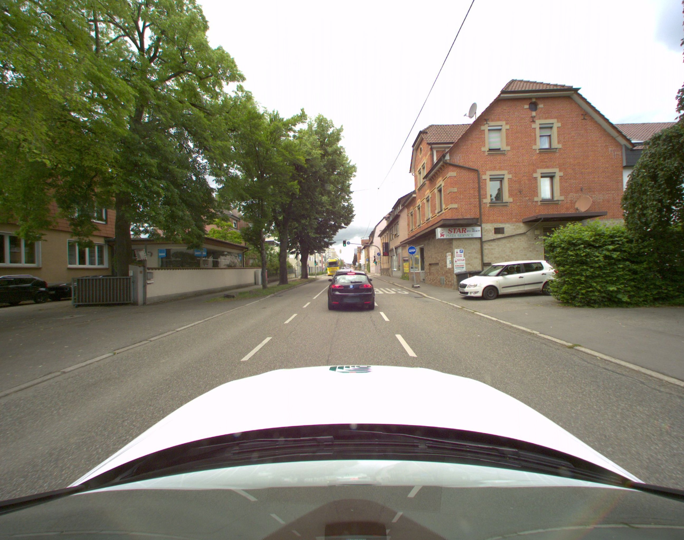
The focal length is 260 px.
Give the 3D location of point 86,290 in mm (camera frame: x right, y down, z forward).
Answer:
(-11865, 1012, 11681)

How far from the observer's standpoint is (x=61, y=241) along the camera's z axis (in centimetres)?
1709

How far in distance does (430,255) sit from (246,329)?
1520 cm

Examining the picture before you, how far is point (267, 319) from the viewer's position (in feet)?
27.2

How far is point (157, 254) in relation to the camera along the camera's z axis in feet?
68.4

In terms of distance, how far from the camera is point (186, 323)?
838 centimetres

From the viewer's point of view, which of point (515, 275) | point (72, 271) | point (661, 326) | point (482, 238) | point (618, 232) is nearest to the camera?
point (661, 326)

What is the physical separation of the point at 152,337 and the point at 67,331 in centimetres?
281

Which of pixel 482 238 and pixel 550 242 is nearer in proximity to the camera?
pixel 550 242

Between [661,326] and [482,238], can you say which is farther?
[482,238]

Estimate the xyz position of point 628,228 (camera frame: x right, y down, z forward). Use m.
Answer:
(7.88, -1.09, 7.15)

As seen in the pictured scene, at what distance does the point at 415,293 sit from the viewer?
1557cm

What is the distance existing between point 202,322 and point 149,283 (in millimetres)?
6549

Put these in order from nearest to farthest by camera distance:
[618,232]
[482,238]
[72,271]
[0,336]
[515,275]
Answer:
[0,336], [618,232], [515,275], [482,238], [72,271]

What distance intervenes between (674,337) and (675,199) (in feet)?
18.3

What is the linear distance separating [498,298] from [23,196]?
816 inches

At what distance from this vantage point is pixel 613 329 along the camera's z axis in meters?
5.54

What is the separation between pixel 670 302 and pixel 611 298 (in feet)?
5.39

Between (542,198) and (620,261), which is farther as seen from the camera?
(542,198)

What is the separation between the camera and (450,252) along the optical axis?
15.2 metres

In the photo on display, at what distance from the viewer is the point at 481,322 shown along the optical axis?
23.5ft

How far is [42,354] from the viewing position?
5267 mm

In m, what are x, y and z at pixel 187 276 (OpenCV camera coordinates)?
(-9.73, 0.52, 15.60)
